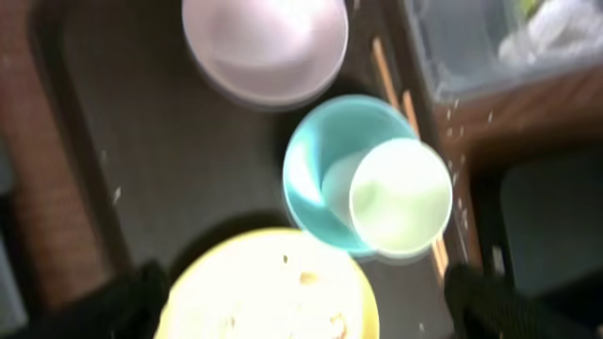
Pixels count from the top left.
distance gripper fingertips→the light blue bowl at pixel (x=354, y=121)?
0.173 metres
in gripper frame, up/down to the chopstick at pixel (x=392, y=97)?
up 0.006 metres
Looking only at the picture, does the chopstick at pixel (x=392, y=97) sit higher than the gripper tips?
yes
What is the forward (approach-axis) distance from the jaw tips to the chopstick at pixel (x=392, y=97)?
0.221 metres
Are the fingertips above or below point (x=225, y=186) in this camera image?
below
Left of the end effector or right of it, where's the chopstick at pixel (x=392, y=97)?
right
